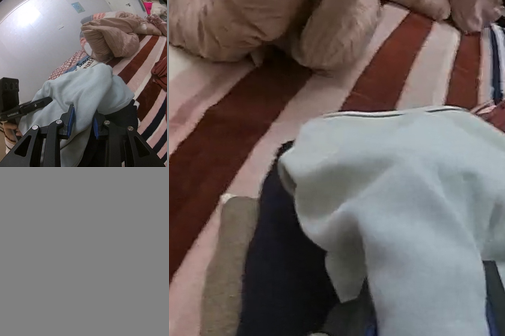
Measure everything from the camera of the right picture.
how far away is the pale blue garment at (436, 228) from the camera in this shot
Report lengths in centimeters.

9.0

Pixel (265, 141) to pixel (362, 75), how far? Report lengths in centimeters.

24.0

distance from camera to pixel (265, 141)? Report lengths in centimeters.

40.3

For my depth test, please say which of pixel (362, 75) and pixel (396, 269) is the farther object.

pixel (362, 75)

